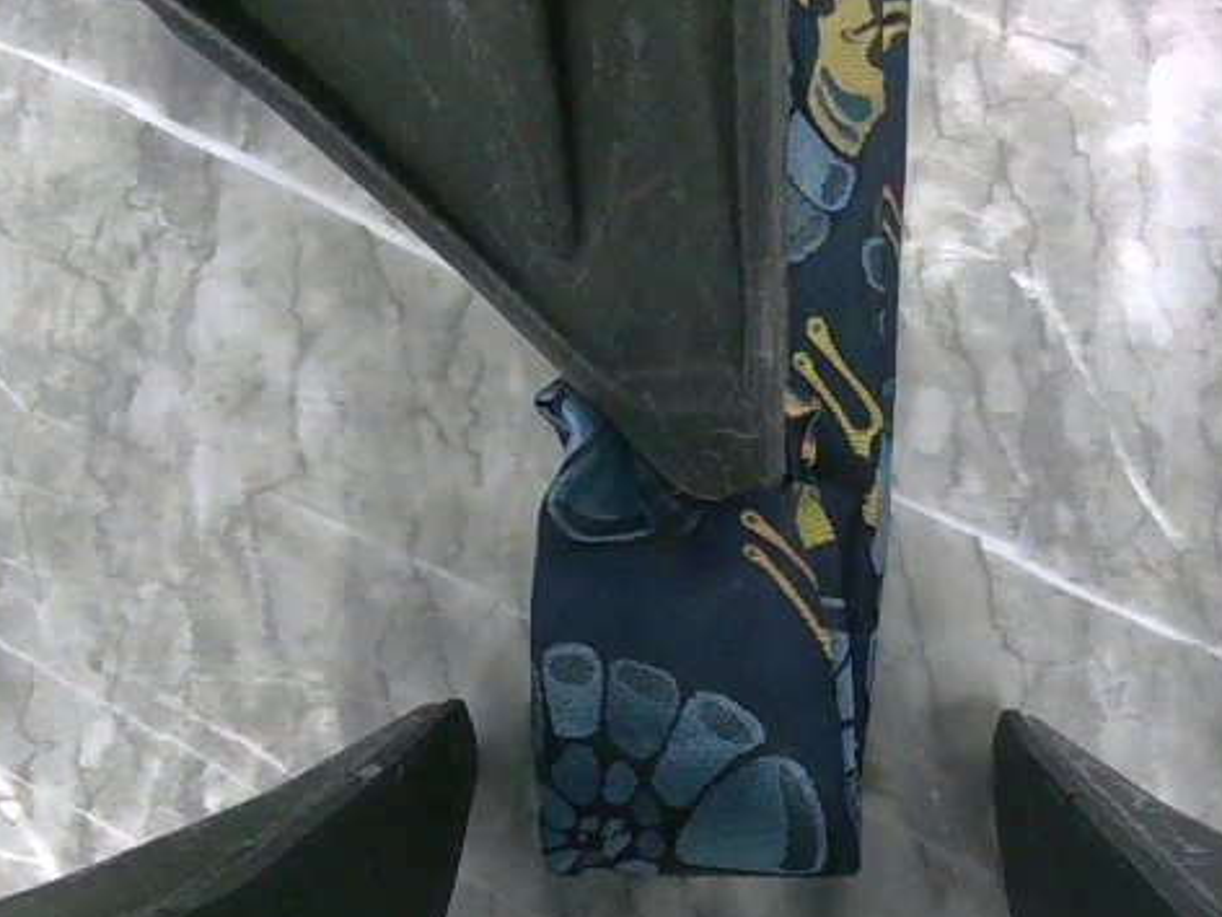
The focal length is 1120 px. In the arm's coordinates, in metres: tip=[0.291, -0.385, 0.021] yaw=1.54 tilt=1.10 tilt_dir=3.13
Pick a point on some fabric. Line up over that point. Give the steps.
Fabric: pixel (708, 599)
Going straight down, the gripper lands at: (730, 736)
Error right in the image ≈ 0.000 m
Error up in the image ≈ 0.014 m
Image right, in the arm's axes = (cos(yaw), sin(yaw)) = (cos(1.54), sin(1.54)) = (0.031, 1.000)
Image up, in the arm's axes = (-sin(yaw), cos(yaw)) = (-1.000, 0.031)
Move = error right × image right + error up × image up = 0.000 × (0.031, 1.000) + 0.014 × (-1.000, 0.031) = (-0.014, 0.000) m
Goal = tip + move = (0.291, -0.385) + (-0.014, 0.000) = (0.277, -0.385) m
Distance to move = √((-0.014)² + 0.000²) = 0.014 m
Lined up before moving (within 0.02 m)? 0.014 < 0.02, so yes
